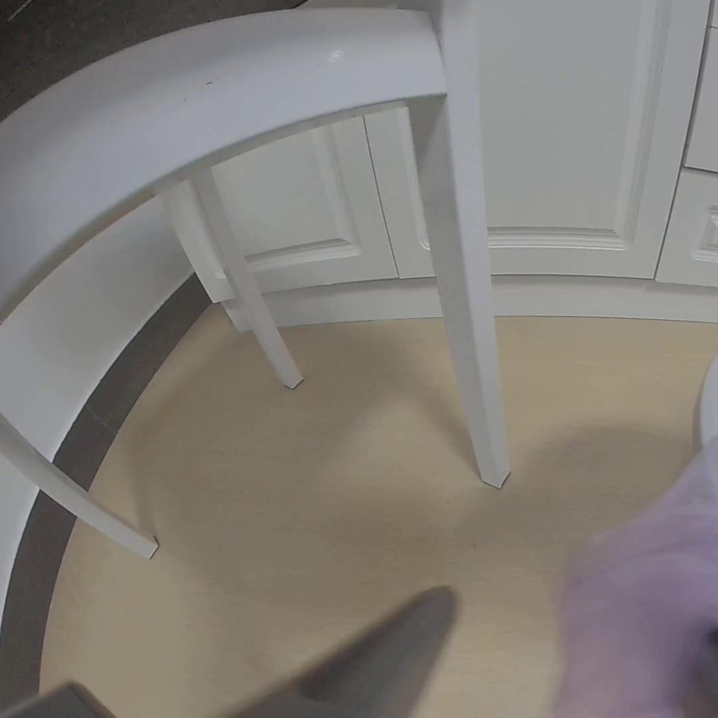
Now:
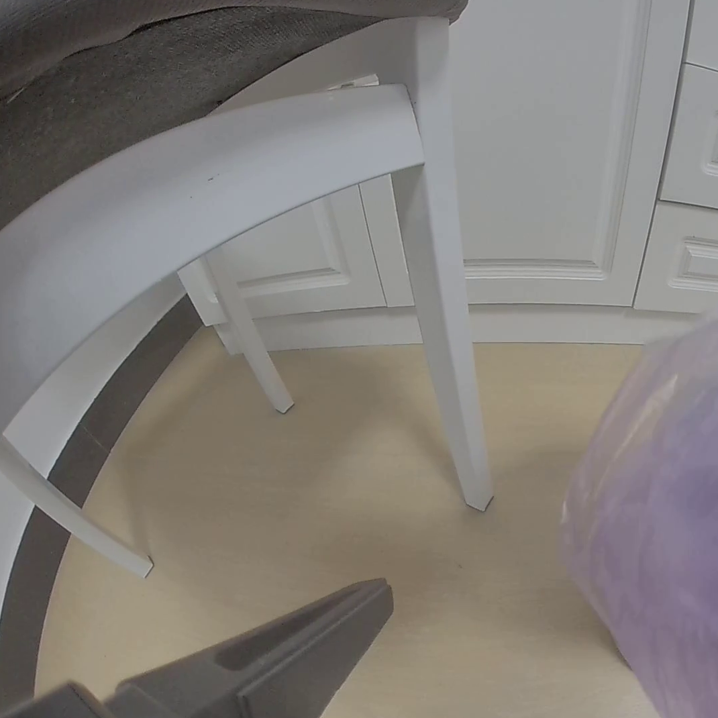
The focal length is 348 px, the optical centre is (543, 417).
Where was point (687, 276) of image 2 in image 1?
[711, 248]
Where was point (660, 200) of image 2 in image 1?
[685, 168]
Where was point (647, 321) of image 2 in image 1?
[669, 295]
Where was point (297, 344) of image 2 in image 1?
[307, 320]
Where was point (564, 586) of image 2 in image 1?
[584, 567]
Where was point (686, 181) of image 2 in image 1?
[712, 148]
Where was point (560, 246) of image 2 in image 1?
[580, 214]
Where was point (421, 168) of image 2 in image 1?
[442, 100]
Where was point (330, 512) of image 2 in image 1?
[340, 489]
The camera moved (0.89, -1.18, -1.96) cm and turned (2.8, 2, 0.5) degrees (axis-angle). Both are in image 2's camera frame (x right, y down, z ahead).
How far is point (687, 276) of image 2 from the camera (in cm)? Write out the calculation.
In image 1: (711, 248)
Lens distortion: too large to triangulate
Estimated depth ~ 51.1 cm
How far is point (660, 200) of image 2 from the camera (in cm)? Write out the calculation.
In image 1: (685, 168)
Lens distortion: too large to triangulate
Estimated depth ~ 41.7 cm
